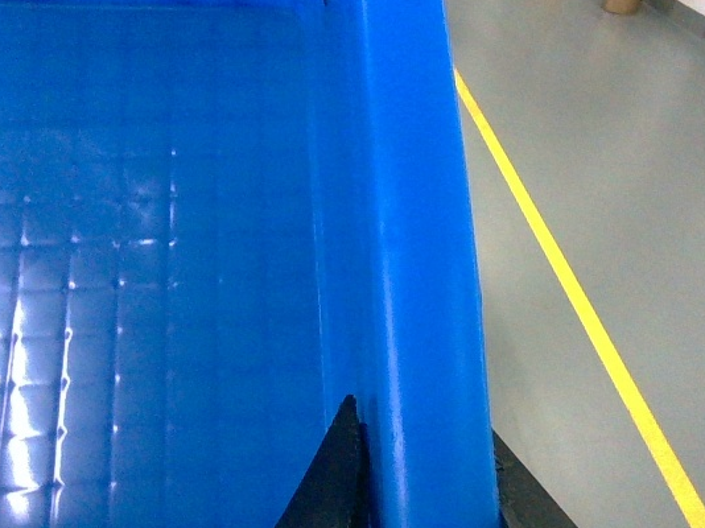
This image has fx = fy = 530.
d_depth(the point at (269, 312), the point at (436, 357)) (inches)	6
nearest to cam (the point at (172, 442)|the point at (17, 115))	point at (172, 442)
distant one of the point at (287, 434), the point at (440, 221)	point at (287, 434)
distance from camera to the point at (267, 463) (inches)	8
